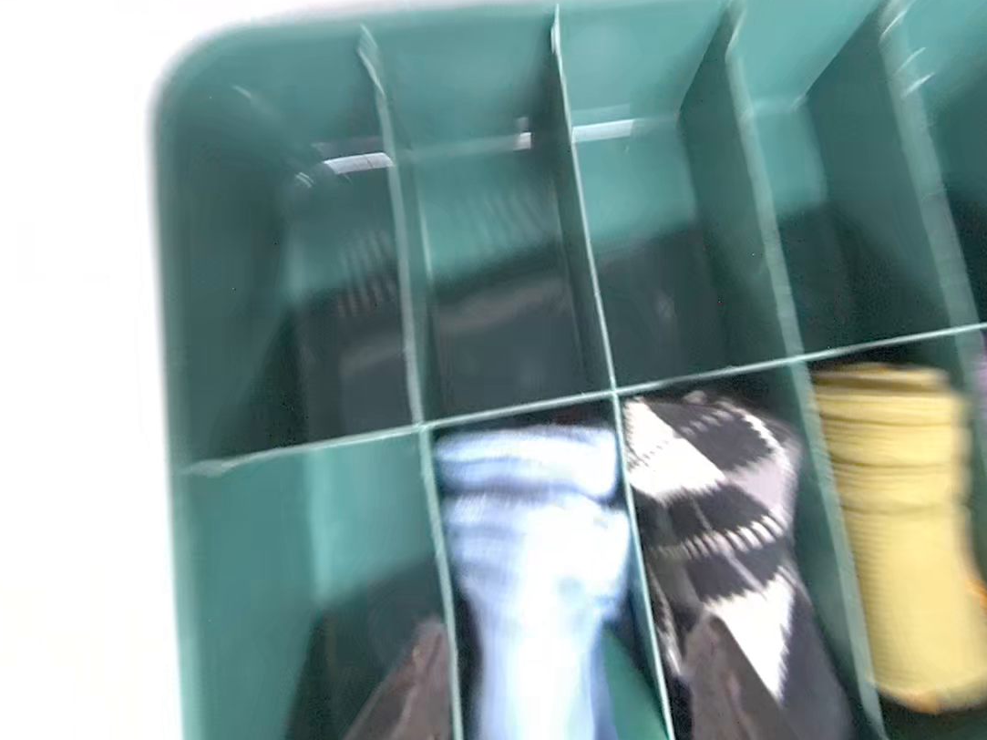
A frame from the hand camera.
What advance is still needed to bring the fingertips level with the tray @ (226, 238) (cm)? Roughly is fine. Roughly 13 cm ahead of the tips.
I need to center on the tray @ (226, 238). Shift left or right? That's left.
